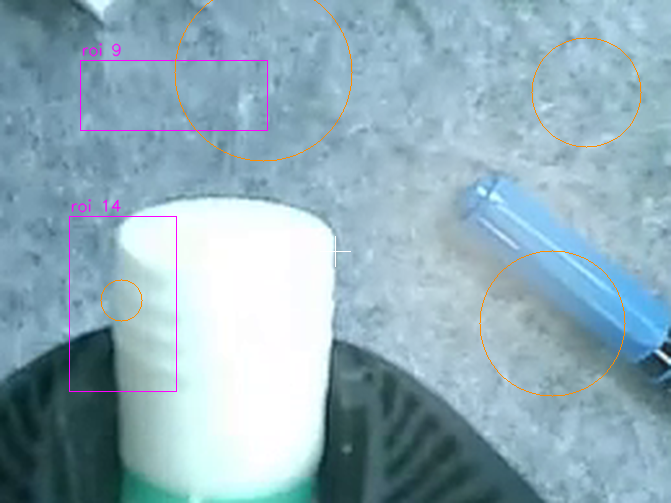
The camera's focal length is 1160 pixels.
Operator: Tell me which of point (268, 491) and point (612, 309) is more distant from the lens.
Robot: point (612, 309)
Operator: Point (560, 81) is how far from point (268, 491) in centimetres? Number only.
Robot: 12
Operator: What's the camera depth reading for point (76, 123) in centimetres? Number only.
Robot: 20
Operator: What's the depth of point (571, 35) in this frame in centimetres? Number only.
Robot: 21
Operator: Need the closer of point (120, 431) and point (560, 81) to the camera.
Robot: point (120, 431)
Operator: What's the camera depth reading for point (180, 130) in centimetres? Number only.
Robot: 20
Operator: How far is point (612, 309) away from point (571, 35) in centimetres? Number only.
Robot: 5
